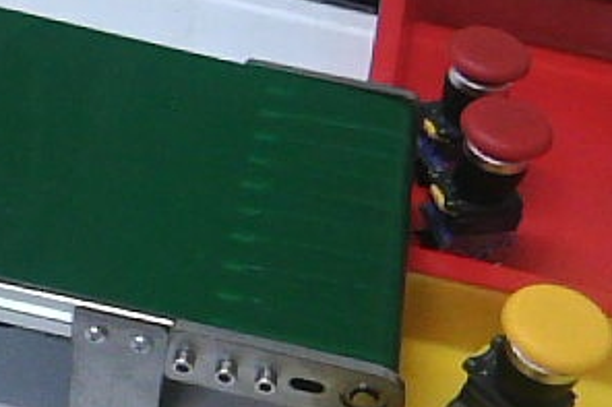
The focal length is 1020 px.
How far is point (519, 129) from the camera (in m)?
0.417
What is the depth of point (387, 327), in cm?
34.7
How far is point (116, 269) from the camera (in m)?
0.349
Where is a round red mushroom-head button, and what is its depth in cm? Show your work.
Position in the image: (484, 54)
Edge pixels: (451, 55), (528, 55)
Apparent size = 528 - 451 = 77 px
Physical size: about 3.4 cm
Depth = focal length * physical size / apparent size = 1020 * 3.4 / 77 = 45.0 cm
